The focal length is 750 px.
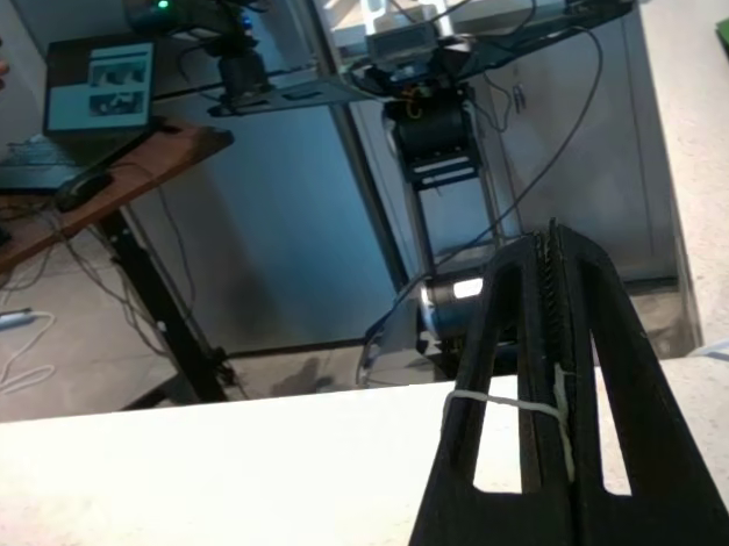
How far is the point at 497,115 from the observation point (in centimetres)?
144.0

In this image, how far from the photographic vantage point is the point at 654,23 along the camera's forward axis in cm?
107.0

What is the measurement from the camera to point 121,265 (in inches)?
62.14

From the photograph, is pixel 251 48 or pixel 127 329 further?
pixel 127 329

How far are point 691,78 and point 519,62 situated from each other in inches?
20.92

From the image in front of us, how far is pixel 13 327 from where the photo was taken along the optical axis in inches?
109.34

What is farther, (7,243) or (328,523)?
(7,243)

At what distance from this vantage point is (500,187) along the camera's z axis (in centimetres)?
153.1

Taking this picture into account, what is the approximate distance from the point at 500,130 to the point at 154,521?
43.05 inches

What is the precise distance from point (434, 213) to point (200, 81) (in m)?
0.522

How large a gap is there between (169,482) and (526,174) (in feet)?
3.717

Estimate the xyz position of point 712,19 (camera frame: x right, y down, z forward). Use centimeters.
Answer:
(49.8, -36.6, 101.5)

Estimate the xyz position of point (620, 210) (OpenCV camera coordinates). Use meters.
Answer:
(0.562, -0.136, 1.583)

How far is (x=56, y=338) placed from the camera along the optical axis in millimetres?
2603

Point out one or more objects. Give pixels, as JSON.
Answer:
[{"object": "thin white string", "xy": [495, 400]}]

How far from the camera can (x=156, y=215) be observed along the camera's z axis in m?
1.859

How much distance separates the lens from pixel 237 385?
6.555 ft

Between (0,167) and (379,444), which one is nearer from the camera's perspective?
(379,444)
